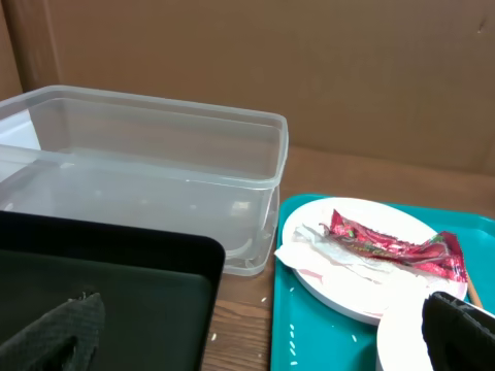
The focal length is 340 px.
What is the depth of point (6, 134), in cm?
37.0
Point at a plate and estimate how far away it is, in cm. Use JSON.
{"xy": [338, 292], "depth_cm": 29.1}
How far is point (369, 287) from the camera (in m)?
0.30
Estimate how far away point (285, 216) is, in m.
0.40
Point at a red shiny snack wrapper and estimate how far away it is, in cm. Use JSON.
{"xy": [434, 257], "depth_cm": 30.6}
